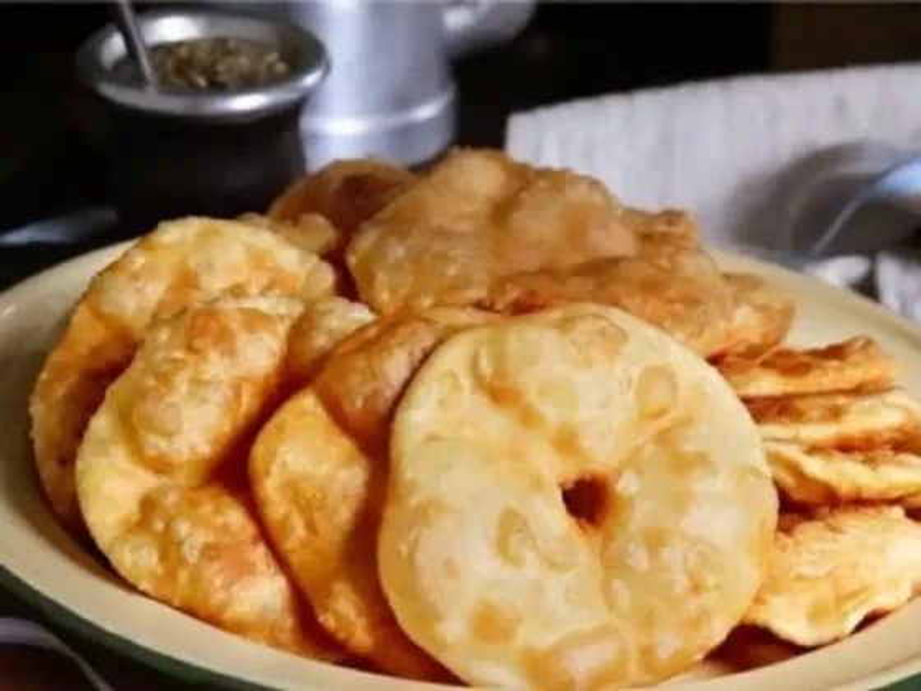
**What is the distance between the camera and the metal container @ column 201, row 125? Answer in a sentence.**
Its depth is about 99.8 cm.

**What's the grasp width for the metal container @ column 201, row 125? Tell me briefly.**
Probably around 8.1 cm.

